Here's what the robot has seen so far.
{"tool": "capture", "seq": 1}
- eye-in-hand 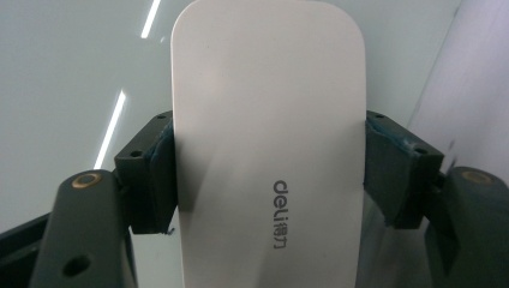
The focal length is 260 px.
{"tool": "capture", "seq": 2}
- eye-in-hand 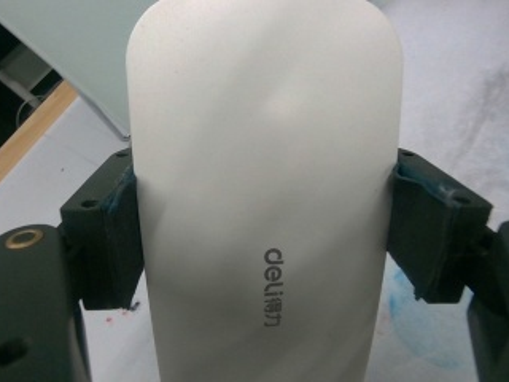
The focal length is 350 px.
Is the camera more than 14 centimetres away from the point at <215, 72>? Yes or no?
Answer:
no
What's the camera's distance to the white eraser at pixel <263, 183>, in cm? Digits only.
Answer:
8.5
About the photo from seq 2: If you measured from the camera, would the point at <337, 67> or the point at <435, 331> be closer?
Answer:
point at <337, 67>
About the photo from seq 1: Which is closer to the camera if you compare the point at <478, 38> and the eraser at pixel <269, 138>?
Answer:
eraser at pixel <269, 138>
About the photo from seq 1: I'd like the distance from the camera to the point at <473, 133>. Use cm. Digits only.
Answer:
10.4
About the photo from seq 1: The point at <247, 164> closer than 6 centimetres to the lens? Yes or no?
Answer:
no
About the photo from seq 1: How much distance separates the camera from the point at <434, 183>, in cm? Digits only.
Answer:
6.7
